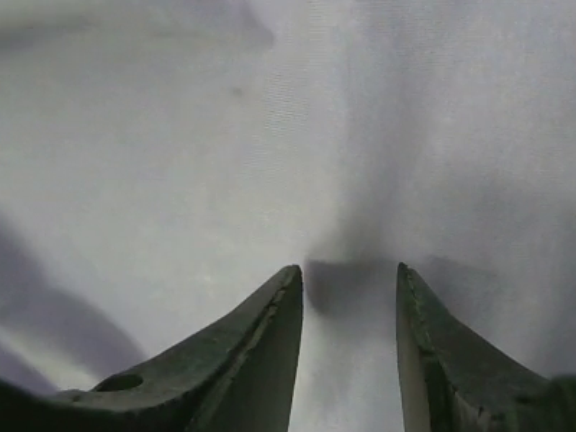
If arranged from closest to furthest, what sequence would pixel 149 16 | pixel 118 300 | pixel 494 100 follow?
pixel 494 100, pixel 149 16, pixel 118 300

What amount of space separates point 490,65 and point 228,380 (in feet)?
0.325

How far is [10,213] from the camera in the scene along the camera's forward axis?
8.29 inches

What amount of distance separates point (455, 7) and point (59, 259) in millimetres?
157

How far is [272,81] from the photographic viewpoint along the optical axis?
0.518 ft

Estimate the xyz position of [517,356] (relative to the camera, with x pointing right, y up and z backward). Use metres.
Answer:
(0.068, -0.042, -0.161)

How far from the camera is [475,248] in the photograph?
152 millimetres

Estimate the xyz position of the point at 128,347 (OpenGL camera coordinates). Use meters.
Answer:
(-0.057, -0.048, -0.215)

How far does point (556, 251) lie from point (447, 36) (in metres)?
0.064

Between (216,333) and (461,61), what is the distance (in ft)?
0.291

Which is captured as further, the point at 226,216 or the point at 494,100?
the point at 226,216

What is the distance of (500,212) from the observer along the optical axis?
146 mm

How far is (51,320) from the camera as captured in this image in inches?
8.84

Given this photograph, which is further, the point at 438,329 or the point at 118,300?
the point at 118,300

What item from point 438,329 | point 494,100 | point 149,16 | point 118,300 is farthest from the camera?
point 118,300

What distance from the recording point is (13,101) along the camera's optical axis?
0.628 ft

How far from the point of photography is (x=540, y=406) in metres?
0.037

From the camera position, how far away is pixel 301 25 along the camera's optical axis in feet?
0.490

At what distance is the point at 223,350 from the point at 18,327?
16.9 cm

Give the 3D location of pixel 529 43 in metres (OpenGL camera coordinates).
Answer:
(0.058, 0.042, -0.129)

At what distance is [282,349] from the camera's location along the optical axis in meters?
0.127

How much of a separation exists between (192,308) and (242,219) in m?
0.040

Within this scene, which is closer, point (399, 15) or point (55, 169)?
point (399, 15)
